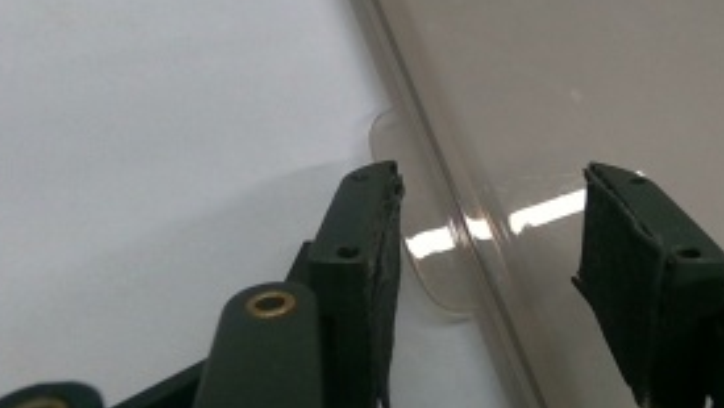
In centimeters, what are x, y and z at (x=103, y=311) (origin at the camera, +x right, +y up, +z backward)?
(-4.3, -1.8, -10.4)

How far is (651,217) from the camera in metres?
0.073

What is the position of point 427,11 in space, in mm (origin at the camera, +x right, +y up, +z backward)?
(15, 44, -128)

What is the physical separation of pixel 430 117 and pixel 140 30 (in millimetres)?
66

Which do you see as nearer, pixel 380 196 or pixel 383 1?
pixel 380 196

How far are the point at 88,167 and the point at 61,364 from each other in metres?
0.036

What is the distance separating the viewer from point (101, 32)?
0.126 metres

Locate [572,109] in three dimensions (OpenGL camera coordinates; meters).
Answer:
(0.046, 0.021, -0.120)

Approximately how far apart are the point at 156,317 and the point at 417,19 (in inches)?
3.13

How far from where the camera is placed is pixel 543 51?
0.128 metres

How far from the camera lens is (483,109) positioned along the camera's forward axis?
0.377 feet

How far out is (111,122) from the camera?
0.118 meters

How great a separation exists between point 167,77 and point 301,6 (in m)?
0.034

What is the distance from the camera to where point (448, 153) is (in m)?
0.107

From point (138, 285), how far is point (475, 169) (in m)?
0.063

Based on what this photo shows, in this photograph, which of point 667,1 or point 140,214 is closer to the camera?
point 140,214

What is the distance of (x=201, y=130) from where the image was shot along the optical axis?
0.119 meters

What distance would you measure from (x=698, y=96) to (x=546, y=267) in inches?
2.74

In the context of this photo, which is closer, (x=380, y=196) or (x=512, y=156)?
(x=380, y=196)

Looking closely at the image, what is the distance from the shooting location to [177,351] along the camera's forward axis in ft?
0.334

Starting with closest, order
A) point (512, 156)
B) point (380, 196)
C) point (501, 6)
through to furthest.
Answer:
point (380, 196) < point (512, 156) < point (501, 6)

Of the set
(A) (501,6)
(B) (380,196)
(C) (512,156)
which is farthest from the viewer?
(A) (501,6)

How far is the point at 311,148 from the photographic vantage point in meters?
0.119
